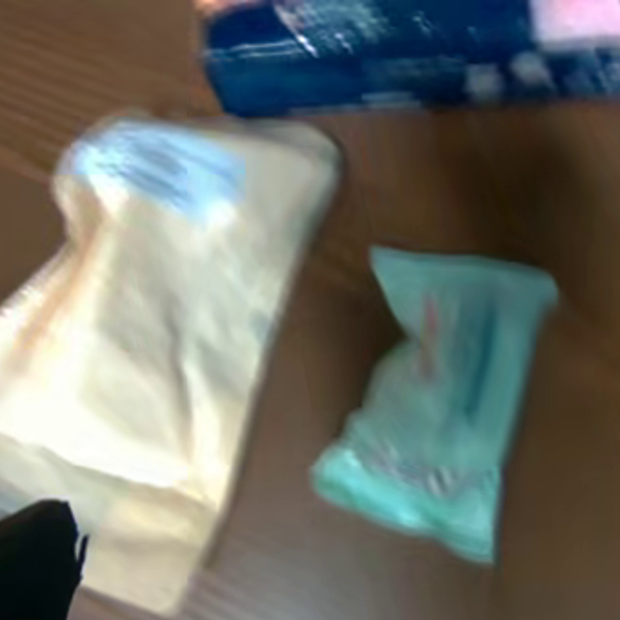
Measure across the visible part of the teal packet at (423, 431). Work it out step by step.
Actual size ~ 12.1 cm
Edges: (400, 529), (466, 255)
Size in pixels = sqrt((466 - 400)**2 + (529 - 255)**2) = 282 px
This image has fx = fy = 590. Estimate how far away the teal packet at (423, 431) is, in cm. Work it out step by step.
Distance from the camera = focal length * actual size / size in pixels = 590 * 12.1 / 282 = 25.3 cm
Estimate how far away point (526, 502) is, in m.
0.269
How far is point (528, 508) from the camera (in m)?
0.268
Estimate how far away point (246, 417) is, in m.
0.270
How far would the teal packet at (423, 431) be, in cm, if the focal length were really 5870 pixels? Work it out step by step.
Distance from the camera = focal length * actual size / size in pixels = 5870 * 12.1 / 282 = 251.9 cm
